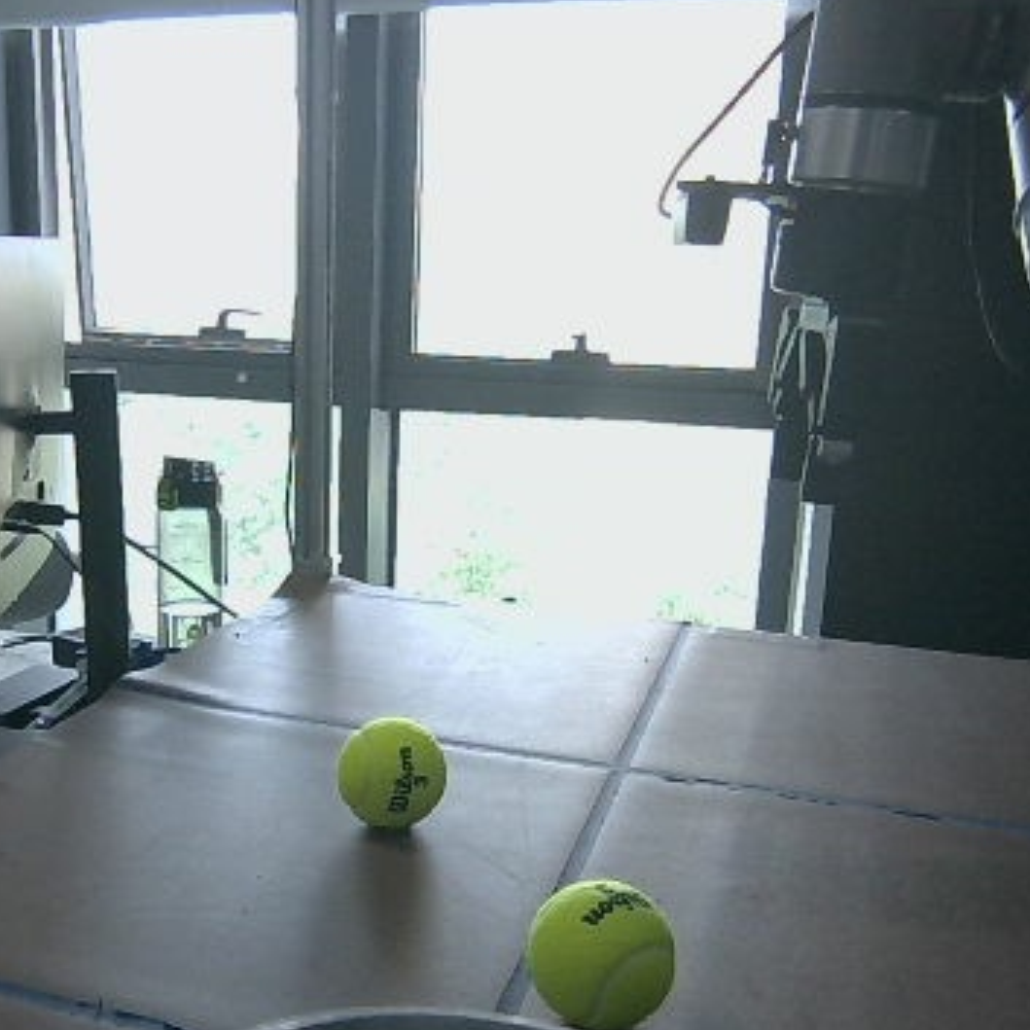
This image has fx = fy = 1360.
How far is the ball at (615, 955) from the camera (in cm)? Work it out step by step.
Real span ≈ 6.4 cm
Edges: (529, 955), (672, 955)
Apparent span = 672 − 529 = 143 px
Distance from the camera = focal length × real span / apparent span = 1360 × 6.4 / 143 = 60.9 cm
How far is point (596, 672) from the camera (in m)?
1.159
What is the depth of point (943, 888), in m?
0.776
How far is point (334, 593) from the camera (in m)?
1.387
